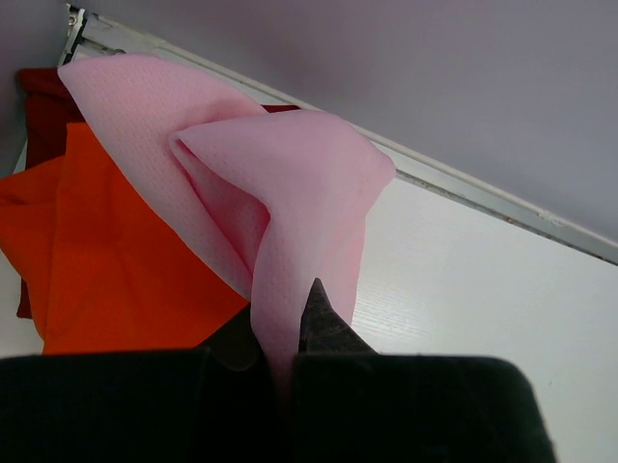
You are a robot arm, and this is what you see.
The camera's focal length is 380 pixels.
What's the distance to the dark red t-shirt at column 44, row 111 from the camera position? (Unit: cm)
30.7

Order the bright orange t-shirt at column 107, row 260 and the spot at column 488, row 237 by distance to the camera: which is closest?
bright orange t-shirt at column 107, row 260

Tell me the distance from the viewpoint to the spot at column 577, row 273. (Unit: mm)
536

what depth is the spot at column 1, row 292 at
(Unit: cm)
30.0

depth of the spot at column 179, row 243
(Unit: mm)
305

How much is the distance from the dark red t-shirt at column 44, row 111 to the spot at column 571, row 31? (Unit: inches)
15.2

